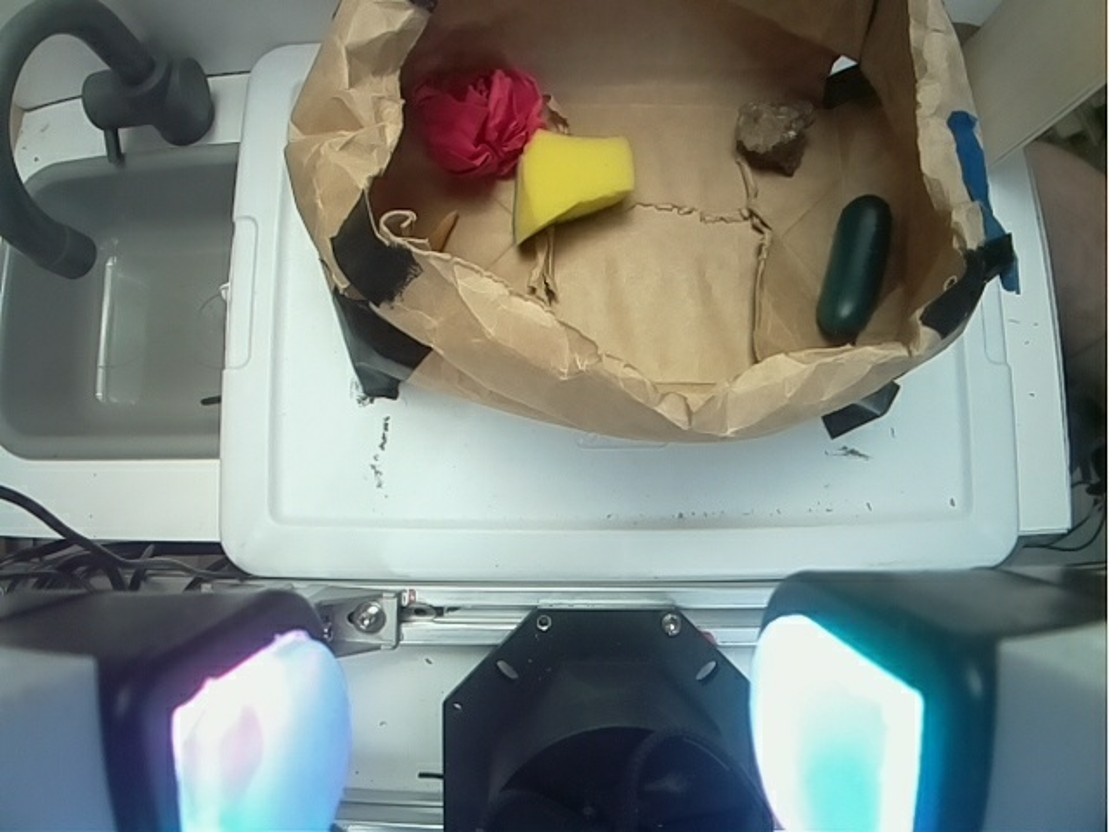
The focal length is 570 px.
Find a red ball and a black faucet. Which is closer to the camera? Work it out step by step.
Red ball: at (480, 118), depth ≈ 25.6 cm
Black faucet: at (174, 103), depth ≈ 29.4 cm
Depths: 25.6 < 29.4
Closer to the camera: red ball
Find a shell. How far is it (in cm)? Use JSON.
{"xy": [446, 224], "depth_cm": 29.0}
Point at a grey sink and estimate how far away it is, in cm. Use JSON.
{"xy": [122, 347], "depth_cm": 32.2}
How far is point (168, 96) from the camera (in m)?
0.292
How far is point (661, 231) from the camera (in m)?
0.291
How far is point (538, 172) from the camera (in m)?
0.257
